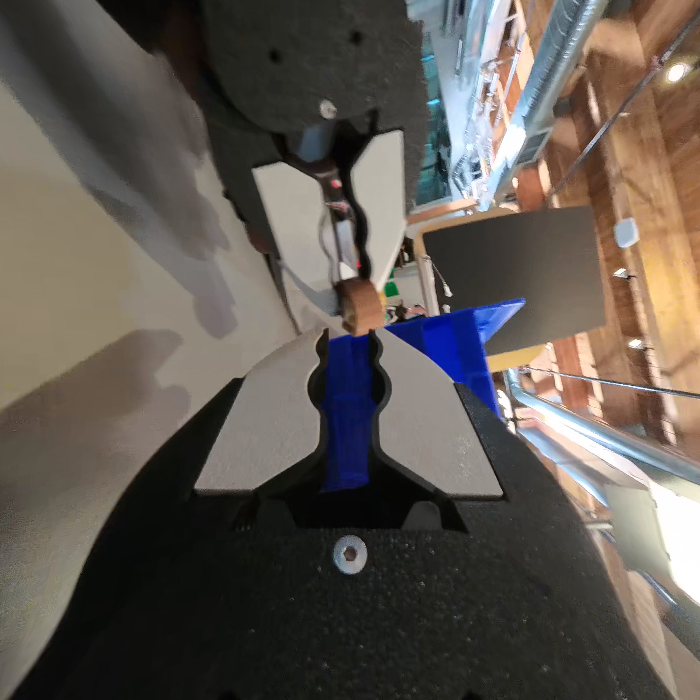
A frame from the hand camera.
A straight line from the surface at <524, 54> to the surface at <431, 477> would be 6.352 m long.
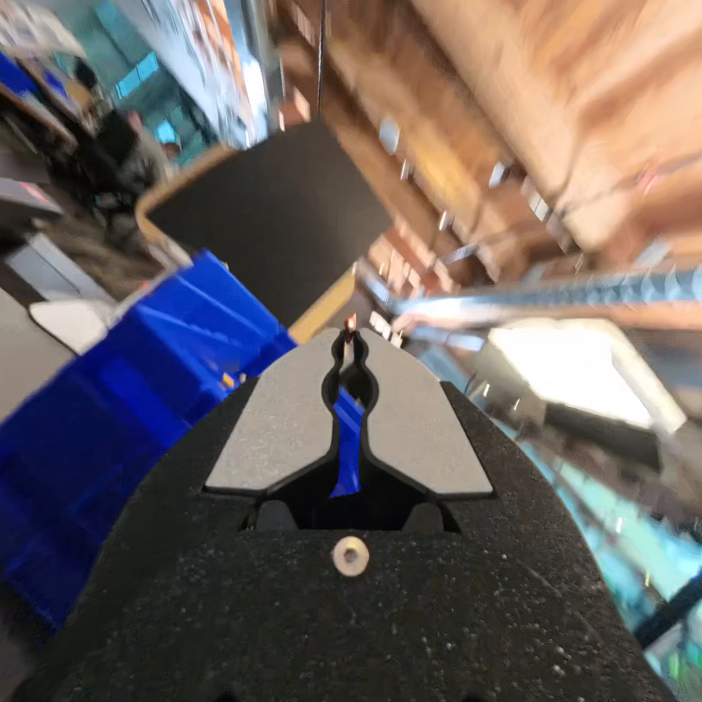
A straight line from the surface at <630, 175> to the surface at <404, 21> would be 2.285 m long.
